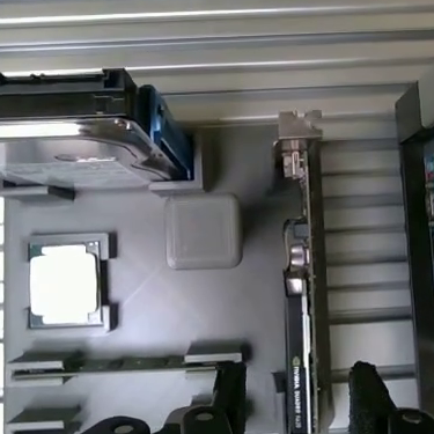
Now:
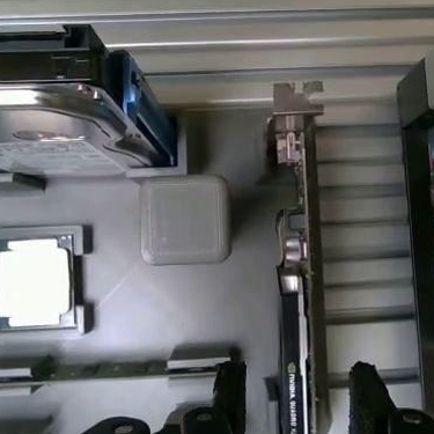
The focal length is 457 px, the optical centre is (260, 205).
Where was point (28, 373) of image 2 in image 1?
[60, 365]
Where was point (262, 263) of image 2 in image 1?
[270, 267]
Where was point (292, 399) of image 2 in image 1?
[296, 389]
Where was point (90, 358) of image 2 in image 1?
[115, 353]
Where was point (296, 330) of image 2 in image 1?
[300, 328]
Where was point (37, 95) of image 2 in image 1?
[80, 127]
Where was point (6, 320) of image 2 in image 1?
[40, 317]
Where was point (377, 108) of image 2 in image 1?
[378, 123]
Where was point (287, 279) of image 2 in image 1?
[292, 282]
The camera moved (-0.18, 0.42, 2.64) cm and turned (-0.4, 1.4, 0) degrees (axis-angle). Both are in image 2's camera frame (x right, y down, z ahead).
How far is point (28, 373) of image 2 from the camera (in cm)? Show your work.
Match in image 1: (60, 365)
Lens distortion: small
Corrected for the turn = (60, 365) rotated by (0.4, -1.4, 0) degrees = (47, 363)
Shift in x = 47 - 28 = 19 px
Pixels from centre = 47 - 260 = -213 px
Depth = (focal length * move right - pixels from centre * move ahead) / shift = (457 * (-0.18) - (-213) * 2.64) / 19 = (-82.26 - (-562.32)) / 19 = 480.06 / 19 = 25.3 cm
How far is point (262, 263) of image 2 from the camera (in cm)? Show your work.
Match in image 1: (270, 267)
Lens distortion: small
Corrected for the turn = (270, 267) rotated by (0.4, -1.4, 0) degrees = (259, 264)
Shift in x = 259 - 262 = -3 px, too small to triangulate
Estimated depth ≈ 28.5 cm
